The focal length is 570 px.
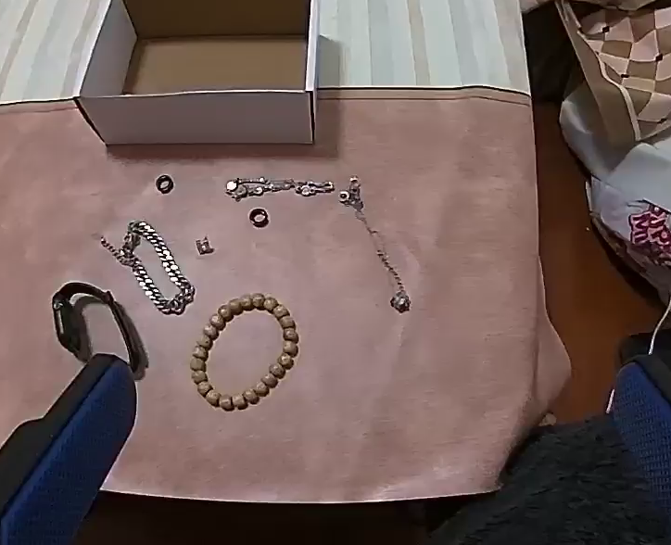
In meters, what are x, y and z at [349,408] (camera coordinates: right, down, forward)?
(0.009, 0.094, 0.387)

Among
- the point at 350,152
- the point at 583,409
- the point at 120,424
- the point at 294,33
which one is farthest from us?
the point at 583,409

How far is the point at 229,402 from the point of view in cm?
38.1

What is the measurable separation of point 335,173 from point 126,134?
0.177 metres

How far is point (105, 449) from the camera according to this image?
0.096 metres

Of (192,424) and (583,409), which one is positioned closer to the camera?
(192,424)

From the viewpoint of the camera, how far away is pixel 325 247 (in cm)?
42.4

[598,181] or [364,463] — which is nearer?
[364,463]

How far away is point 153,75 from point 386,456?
37.1 cm

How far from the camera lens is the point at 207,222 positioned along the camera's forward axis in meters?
0.431

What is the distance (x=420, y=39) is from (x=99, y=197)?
12.43 inches

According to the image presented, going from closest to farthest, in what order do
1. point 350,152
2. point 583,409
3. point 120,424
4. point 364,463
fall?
point 120,424 < point 364,463 < point 350,152 < point 583,409

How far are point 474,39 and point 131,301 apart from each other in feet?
1.238

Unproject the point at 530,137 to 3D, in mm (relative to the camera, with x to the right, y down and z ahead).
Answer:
(167, -113, 458)

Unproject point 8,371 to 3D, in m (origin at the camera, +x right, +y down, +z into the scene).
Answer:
(-0.255, 0.084, 0.391)

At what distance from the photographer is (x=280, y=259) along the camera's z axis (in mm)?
422

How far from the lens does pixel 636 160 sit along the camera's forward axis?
2.587 ft

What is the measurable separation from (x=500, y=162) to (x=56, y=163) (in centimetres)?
37.8

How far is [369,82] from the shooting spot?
472 mm

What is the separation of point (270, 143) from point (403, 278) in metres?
0.154

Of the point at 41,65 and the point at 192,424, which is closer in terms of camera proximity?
the point at 192,424

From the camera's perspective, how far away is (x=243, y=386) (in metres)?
0.391

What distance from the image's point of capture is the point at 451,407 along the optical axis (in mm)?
386
